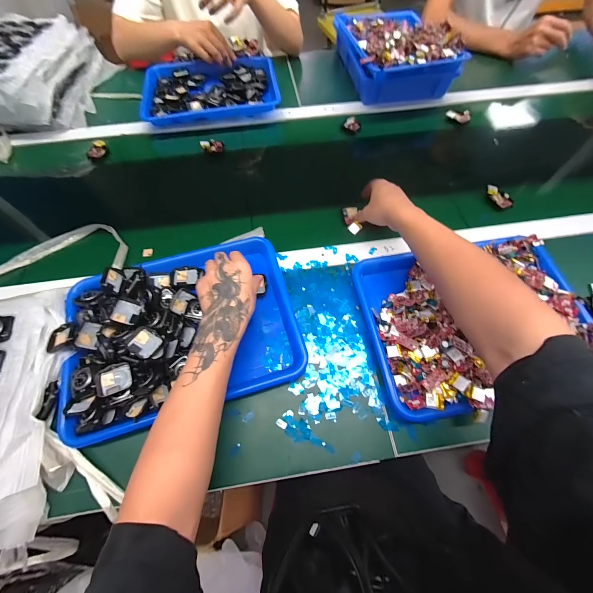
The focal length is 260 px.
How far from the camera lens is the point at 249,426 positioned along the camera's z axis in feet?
1.200

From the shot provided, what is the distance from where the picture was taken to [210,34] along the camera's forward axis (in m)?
0.629

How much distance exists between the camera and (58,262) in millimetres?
533

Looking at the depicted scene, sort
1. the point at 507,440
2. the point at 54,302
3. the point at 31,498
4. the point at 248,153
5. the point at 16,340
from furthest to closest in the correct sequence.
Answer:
the point at 248,153 → the point at 54,302 → the point at 16,340 → the point at 31,498 → the point at 507,440

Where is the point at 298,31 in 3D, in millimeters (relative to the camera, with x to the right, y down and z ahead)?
(7, -726, 726)

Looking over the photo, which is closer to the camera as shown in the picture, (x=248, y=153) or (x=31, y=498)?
(x=31, y=498)

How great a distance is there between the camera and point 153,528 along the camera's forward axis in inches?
8.95

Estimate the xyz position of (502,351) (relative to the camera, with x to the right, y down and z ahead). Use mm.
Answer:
(202, 54, 260)

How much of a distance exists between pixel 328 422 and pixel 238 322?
7.29 inches

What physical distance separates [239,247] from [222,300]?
0.469 feet

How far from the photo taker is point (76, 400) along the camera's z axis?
13.84 inches

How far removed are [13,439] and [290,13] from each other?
1029 millimetres

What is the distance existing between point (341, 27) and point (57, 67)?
2.295 ft

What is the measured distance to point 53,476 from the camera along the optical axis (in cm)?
31.5

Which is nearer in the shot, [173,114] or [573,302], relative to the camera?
[573,302]

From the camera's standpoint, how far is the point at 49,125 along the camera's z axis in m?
0.591

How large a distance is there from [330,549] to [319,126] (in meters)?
0.817

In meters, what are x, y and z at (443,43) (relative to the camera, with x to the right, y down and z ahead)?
(0.329, -0.564, 0.591)

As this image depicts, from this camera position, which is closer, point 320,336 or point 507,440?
point 507,440

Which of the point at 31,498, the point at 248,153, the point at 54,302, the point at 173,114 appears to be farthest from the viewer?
the point at 248,153

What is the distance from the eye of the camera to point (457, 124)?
0.639 metres

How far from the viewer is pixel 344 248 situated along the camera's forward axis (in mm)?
483

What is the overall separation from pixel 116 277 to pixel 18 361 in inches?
6.22
